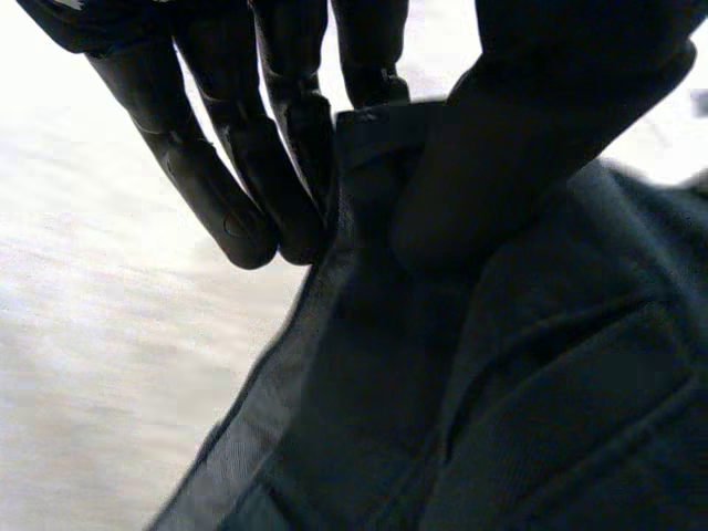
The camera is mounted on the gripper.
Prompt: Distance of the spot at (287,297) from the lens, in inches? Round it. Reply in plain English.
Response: It's about 26 inches away.

